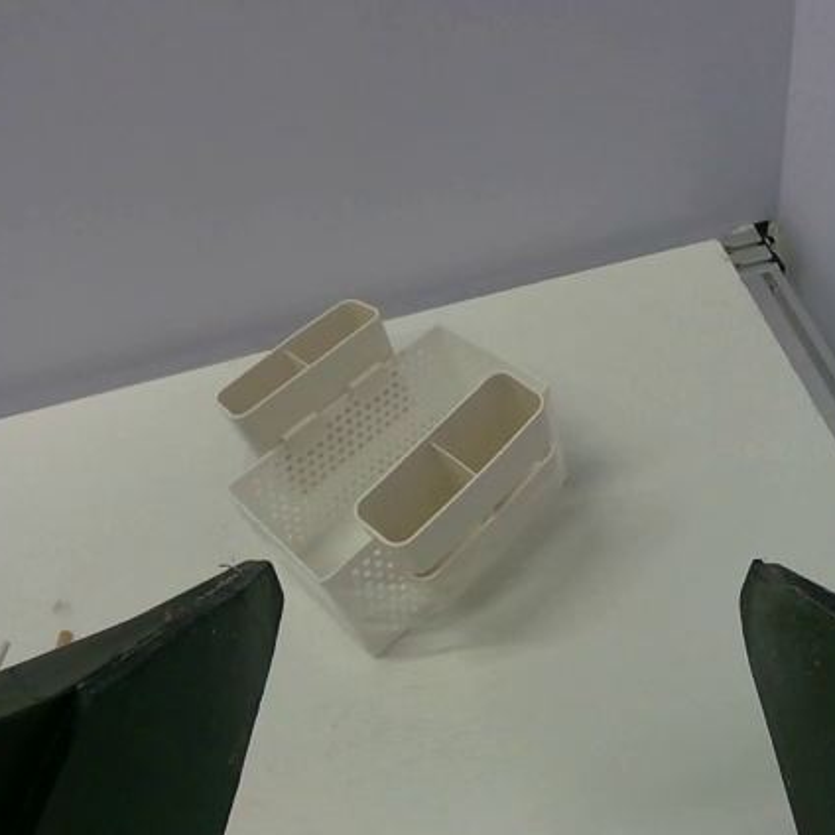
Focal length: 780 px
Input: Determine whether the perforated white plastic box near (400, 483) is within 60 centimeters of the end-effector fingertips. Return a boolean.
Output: true
